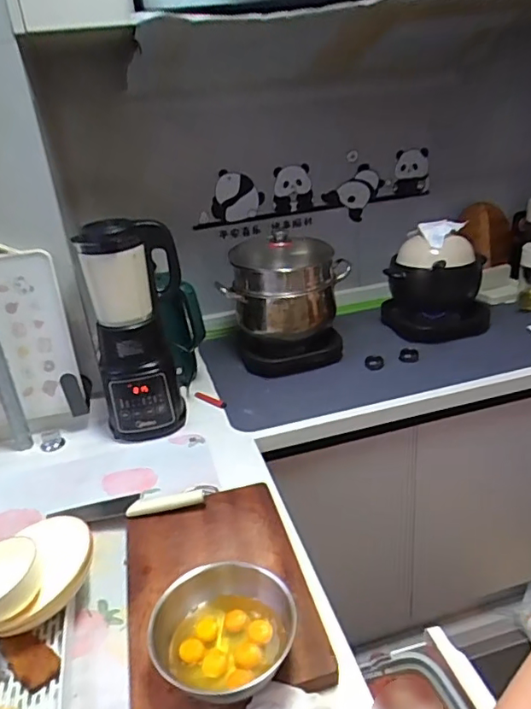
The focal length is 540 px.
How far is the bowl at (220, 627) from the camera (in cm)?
63.3
